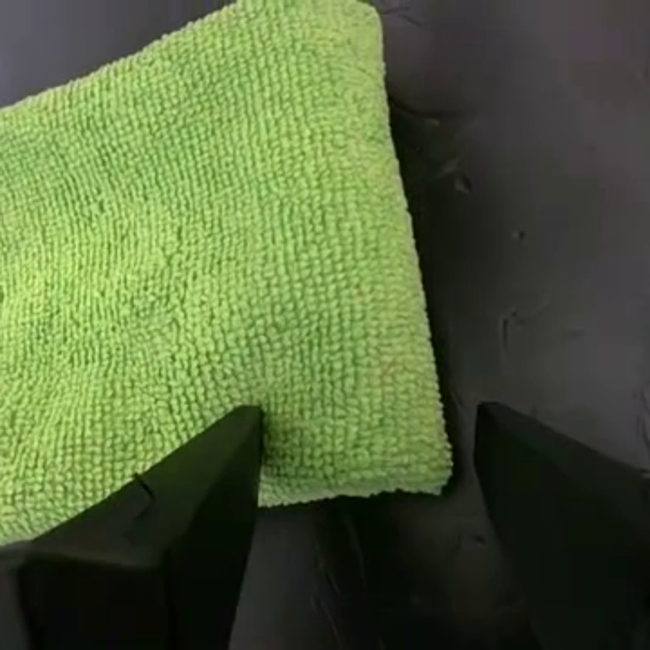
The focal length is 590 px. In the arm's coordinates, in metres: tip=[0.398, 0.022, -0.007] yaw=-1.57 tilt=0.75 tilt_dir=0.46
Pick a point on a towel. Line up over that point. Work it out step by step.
Towel: at (125, 251)
Spot straight below the gripper: (366, 426)
Error right in the picture: about -0.050 m
Error up in the picture: about 0.039 m
Picture right, in the arm's axes = (cos(yaw), sin(yaw)) = (cos(-1.57), sin(-1.57)) = (0.001, -1.000)
Picture up, in the arm's axes = (-sin(yaw), cos(yaw)) = (1.000, 0.001)
Move = error right * picture right + error up * picture up = -0.050 * (0.001, -1.000) + 0.039 * (1.000, 0.001) = (0.039, 0.050) m
New position = tip + move = (0.398, 0.022) + (0.039, 0.050) = (0.437, 0.072) m
Distance to move = sqrt(0.039^2 + 0.050^2) = 0.063 m
Lined up already (within 0.02 m)? 0.063 >= 0.02, so no
